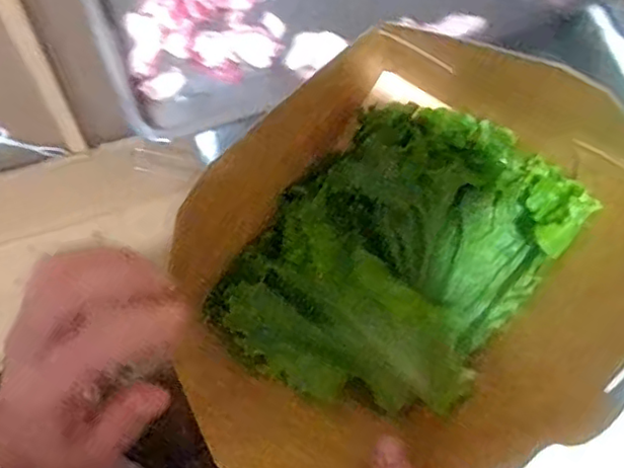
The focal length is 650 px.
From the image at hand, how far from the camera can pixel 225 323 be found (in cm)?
33.6

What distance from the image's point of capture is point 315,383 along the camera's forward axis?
34.6 centimetres

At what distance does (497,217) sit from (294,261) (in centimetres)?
11.3

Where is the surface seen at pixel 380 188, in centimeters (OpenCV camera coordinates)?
(3.4, -2.4, 35.4)

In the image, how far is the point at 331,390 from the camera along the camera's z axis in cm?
34.9

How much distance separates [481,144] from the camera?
0.348 metres

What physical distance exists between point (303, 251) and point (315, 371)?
65 mm

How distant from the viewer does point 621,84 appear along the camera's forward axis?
27.66 inches

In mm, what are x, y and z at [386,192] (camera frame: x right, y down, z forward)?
(37, -21, 355)

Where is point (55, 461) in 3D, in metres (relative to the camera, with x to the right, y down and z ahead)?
(-0.129, 0.114, 0.306)

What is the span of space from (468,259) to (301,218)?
0.309 ft

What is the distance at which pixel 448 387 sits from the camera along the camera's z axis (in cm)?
34.4

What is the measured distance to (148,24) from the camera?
643mm

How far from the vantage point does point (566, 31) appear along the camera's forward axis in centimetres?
72.0

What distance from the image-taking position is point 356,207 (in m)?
0.356
